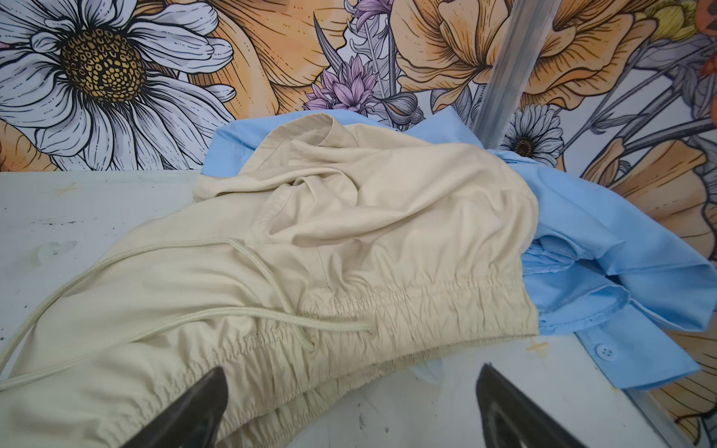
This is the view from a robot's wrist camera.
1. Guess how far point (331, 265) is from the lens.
17.8 centimeters
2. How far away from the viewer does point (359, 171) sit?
25.0 centimeters
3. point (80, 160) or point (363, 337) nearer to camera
Point (363, 337)
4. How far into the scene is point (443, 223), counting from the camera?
18.4 centimeters
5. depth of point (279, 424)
15.7 centimeters
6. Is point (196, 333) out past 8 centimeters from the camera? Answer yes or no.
Yes
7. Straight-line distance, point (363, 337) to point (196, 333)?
10.6 centimeters
